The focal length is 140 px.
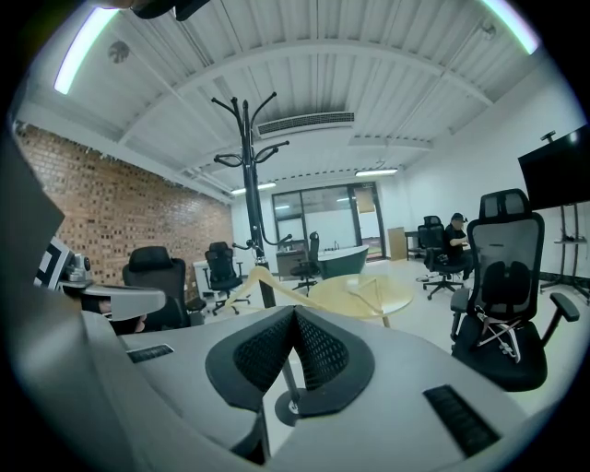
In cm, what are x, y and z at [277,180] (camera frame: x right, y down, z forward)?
(-60.9, -214.6, 535.8)

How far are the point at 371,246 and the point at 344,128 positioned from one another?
4.579 metres

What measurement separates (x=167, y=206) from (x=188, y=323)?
2911mm

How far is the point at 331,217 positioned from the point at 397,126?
3.819 meters

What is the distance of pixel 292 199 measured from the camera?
229.26 inches

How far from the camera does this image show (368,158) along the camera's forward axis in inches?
159.25

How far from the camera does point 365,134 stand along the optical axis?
9.479 feet

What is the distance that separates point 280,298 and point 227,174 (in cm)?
408.0

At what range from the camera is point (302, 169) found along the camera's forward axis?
4.683 metres

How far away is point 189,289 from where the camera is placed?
2.938 metres

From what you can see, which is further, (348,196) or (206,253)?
(348,196)

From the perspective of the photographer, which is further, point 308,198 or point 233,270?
point 308,198

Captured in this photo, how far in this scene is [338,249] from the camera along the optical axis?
18.093 feet

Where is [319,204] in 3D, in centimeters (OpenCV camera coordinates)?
(107.2, -124.6, 568.1)

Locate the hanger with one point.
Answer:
(262, 277)

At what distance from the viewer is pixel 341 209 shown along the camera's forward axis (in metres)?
5.571

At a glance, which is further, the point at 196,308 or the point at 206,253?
the point at 206,253

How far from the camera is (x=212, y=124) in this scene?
2.115 metres
